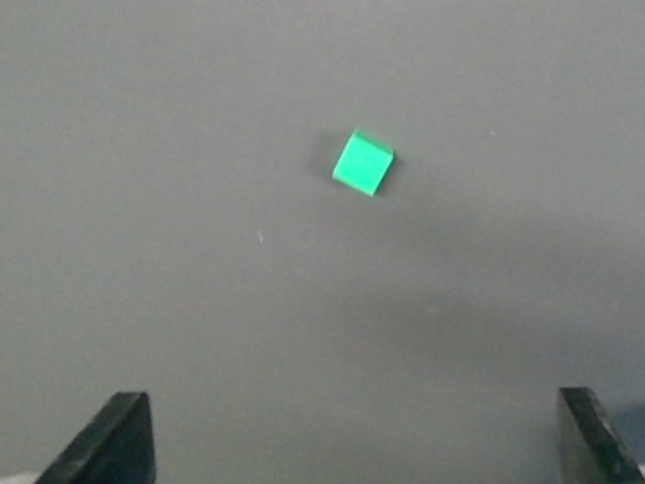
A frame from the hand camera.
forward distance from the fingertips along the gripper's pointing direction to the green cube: 16 in
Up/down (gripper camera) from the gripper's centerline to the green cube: Up
